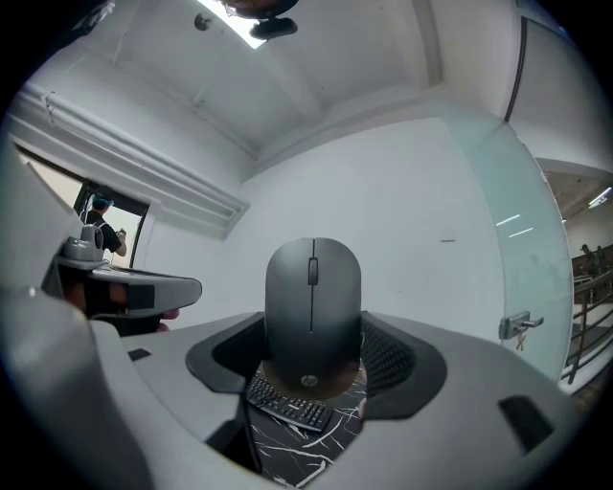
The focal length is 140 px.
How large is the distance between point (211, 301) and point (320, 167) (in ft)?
6.606

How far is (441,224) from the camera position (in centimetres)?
65.9

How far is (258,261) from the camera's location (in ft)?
4.404

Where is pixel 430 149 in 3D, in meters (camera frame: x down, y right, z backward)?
(-0.684, 0.890, -0.753)

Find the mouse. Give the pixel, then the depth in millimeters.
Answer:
(313,311), 84 millimeters

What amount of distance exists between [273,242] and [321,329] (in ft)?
4.124

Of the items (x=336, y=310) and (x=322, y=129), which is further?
(x=322, y=129)

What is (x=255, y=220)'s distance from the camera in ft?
5.008

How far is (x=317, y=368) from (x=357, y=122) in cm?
210.3

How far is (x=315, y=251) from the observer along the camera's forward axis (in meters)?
0.098

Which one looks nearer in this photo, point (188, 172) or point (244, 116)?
point (188, 172)

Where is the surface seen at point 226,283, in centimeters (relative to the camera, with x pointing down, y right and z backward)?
(47.5, -96.3, -154.5)

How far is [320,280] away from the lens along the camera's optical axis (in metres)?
0.091

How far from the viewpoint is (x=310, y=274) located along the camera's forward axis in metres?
0.093

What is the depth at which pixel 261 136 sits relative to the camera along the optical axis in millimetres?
2014

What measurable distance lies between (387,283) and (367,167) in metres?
0.843

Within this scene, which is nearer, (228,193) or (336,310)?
(336,310)

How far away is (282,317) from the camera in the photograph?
0.087 meters
